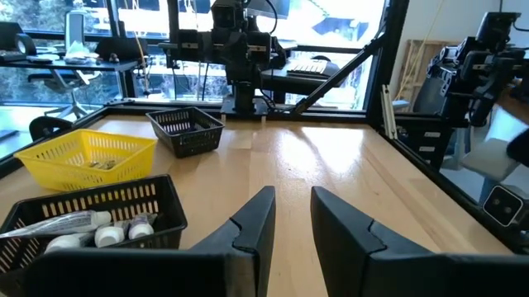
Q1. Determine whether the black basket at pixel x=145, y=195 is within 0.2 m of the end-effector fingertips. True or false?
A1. false

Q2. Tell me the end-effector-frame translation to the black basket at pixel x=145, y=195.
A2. 0.164 m to the left, 0.112 m down, 0.201 m forward

